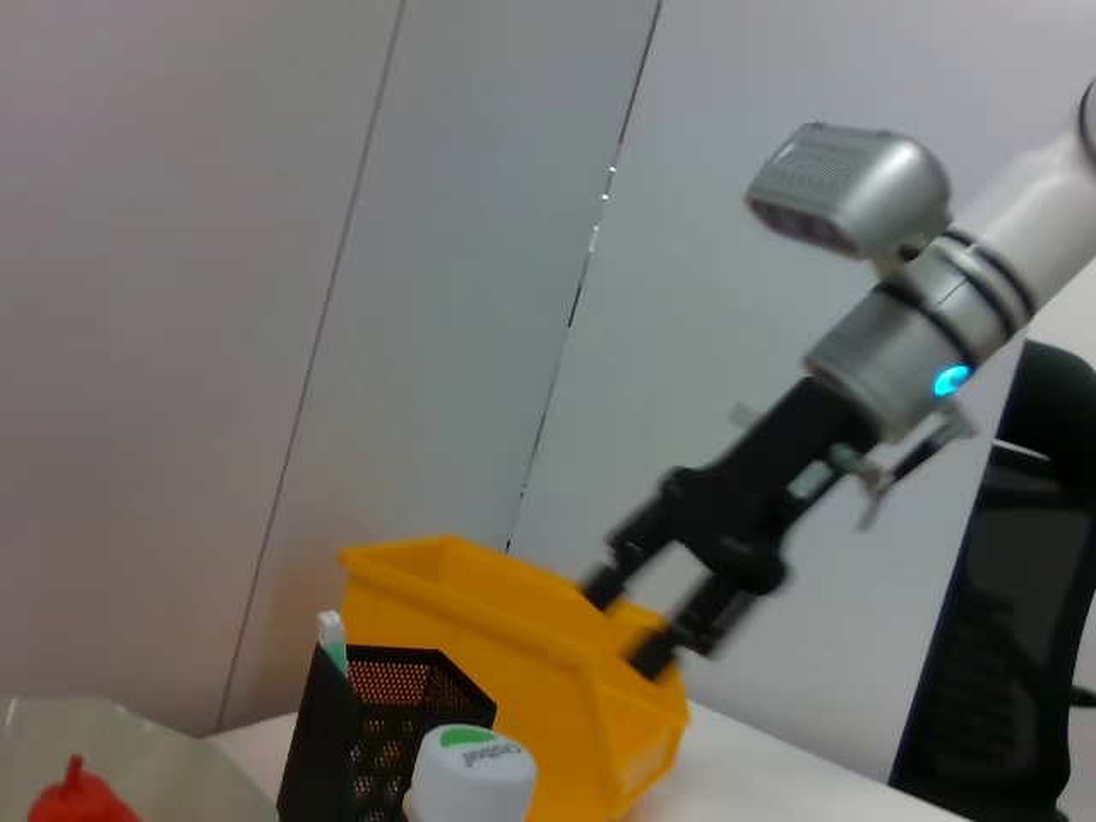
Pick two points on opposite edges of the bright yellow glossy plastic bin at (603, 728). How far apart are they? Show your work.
True size ≈ 22.9 cm
Opposite edges: (416, 542), (654, 780)
Size in the image = √((654 - 416)² + (780 - 542)²) = 337 px
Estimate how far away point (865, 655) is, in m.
0.912
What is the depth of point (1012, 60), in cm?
87.4
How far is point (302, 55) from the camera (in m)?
0.585
